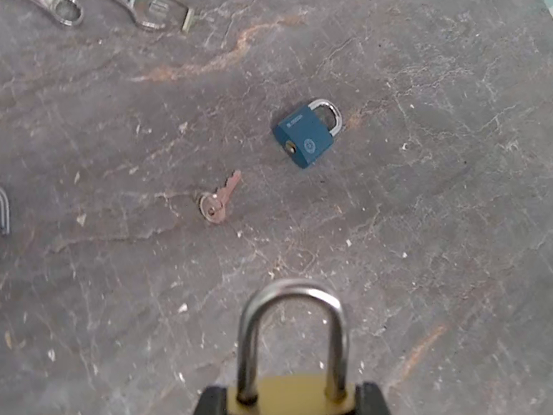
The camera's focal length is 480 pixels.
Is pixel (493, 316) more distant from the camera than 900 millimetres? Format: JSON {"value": false}
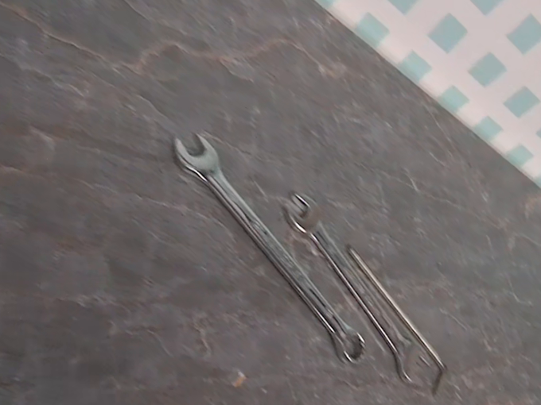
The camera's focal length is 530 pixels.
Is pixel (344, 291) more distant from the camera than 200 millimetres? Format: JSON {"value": true}
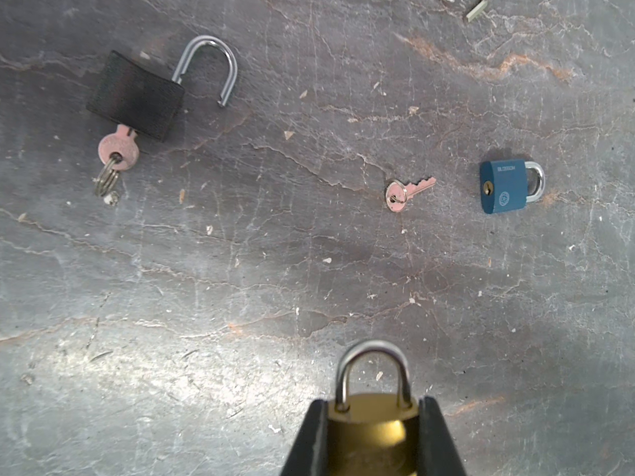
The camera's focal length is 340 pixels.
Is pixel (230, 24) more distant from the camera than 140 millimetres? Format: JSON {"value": true}
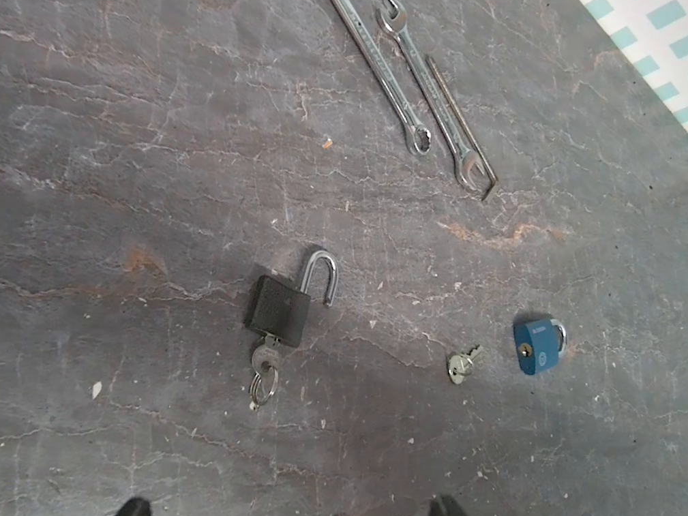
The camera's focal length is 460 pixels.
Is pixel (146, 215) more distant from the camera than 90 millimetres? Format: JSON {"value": true}
